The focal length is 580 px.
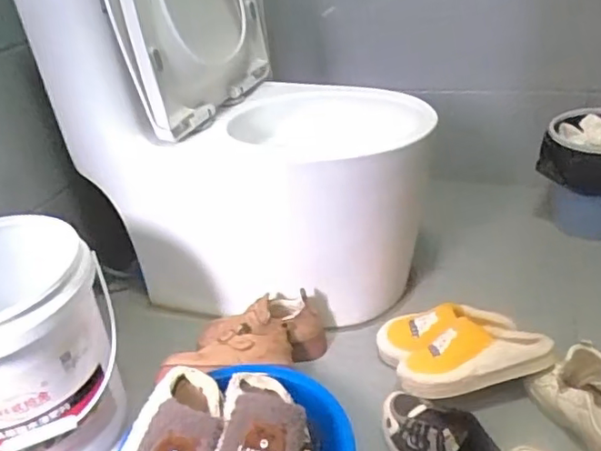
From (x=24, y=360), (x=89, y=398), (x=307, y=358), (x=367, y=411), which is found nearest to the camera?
(x=24, y=360)

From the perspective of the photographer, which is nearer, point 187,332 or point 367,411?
point 367,411

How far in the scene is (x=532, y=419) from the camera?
0.904 m

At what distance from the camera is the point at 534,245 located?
4.315ft

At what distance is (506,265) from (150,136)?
820 mm

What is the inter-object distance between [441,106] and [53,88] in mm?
818

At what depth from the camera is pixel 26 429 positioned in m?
0.837

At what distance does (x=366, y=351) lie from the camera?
1.081m

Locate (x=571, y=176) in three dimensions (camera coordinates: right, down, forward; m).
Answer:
(0.539, -0.097, 1.142)

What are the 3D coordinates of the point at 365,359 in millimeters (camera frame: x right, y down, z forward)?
(119, 248, 1071)

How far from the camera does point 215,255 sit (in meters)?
1.122

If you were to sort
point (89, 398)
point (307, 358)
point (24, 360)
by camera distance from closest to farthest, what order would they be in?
point (24, 360) → point (89, 398) → point (307, 358)

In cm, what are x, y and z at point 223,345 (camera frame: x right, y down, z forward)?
(-13.1, 20.5, 99.2)

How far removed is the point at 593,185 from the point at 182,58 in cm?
83.8

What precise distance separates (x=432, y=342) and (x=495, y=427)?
0.161 m

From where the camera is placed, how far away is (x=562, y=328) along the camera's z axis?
4.127 ft

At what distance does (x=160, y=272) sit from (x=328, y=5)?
3.049 feet

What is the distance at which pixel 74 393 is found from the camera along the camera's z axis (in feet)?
2.846

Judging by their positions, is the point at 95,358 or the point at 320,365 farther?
the point at 320,365

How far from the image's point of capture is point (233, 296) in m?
1.161

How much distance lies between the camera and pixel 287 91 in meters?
1.184

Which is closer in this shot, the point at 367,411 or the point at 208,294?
the point at 367,411

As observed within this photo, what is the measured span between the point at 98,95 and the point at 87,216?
0.293 meters
